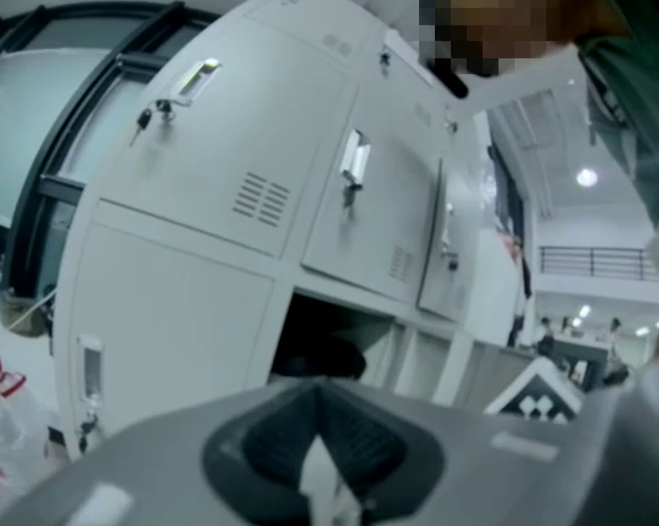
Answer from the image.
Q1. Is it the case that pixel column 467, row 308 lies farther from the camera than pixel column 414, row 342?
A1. Yes

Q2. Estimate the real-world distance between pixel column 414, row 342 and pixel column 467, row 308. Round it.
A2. 34 centimeters or so.

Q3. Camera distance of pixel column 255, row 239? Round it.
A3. It's about 26 centimeters away.

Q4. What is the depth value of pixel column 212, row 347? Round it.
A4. Depth: 22 centimeters.

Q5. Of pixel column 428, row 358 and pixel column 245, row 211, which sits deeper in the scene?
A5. The more distant is pixel column 428, row 358.

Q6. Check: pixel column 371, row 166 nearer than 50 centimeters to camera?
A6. Yes

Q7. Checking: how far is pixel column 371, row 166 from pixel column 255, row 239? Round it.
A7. I'd say 26 centimeters.

